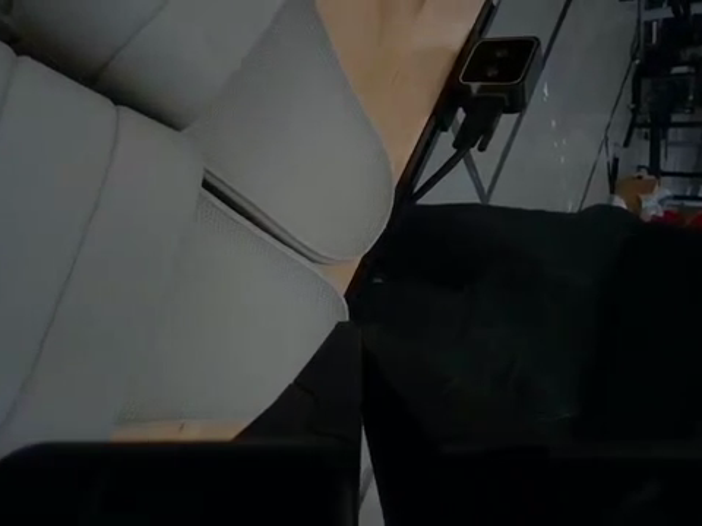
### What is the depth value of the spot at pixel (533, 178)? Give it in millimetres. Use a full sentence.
Looking through the camera, the spot at pixel (533, 178) is about 2728 mm away.

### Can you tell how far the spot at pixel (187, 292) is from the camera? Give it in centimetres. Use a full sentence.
Looking through the camera, the spot at pixel (187, 292) is about 17.6 cm away.

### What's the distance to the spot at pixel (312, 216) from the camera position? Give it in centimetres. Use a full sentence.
The z-distance from the camera to the spot at pixel (312, 216) is 22.2 cm.

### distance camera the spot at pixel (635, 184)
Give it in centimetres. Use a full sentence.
The distance between the lens and the spot at pixel (635, 184) is 340.2 cm.

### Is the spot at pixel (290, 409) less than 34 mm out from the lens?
No.

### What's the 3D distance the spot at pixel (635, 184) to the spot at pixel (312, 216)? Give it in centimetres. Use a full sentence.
A string stretched from the spot at pixel (635, 184) to the spot at pixel (312, 216) would measure 377.6 cm.

